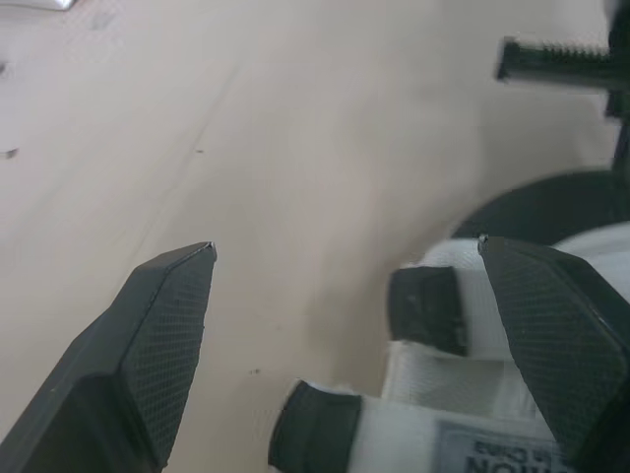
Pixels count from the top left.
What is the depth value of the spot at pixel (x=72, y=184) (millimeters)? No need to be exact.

208 mm

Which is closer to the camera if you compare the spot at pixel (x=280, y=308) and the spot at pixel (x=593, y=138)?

The spot at pixel (x=280, y=308)

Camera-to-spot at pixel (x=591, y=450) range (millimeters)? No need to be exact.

63 mm

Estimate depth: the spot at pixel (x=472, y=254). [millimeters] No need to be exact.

118 mm

